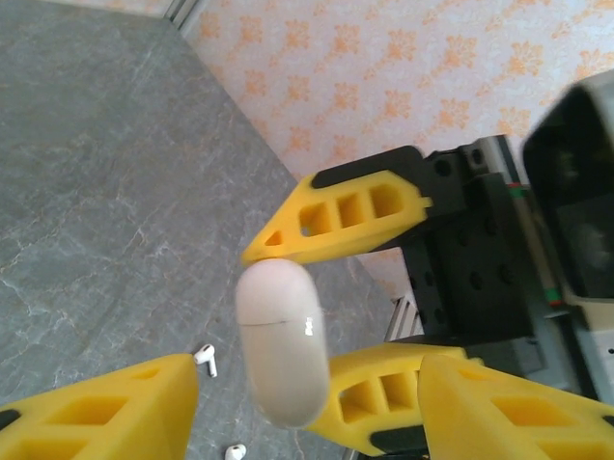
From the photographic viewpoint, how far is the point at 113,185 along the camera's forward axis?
0.427 metres

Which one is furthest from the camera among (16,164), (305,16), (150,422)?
(305,16)

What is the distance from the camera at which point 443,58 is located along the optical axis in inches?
24.04

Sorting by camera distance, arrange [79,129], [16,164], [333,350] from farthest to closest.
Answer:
[333,350]
[79,129]
[16,164]

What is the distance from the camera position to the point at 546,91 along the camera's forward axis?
0.577 meters

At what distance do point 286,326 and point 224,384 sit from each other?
1.097ft

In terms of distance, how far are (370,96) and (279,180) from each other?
0.219 metres

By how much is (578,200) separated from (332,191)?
6.8 cm

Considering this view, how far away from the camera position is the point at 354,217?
131 millimetres

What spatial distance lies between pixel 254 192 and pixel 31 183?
310 millimetres

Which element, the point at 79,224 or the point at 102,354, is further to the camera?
the point at 79,224

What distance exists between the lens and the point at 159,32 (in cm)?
65.9

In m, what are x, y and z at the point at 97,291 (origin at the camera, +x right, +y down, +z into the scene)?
(-0.197, 0.058, 0.354)

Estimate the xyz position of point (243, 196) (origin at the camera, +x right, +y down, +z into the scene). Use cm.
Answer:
(-9.8, -5.2, 58.9)

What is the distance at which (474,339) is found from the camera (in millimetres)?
122

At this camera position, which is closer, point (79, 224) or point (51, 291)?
point (51, 291)

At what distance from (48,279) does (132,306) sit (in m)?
0.077

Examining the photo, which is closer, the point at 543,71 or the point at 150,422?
the point at 150,422

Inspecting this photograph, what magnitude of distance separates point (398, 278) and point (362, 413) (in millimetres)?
690

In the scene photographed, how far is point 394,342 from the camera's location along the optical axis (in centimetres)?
14.4

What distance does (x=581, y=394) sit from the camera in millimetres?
118

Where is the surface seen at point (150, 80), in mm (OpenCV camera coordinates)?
(-239, -228, 572)

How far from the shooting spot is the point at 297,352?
0.099 metres
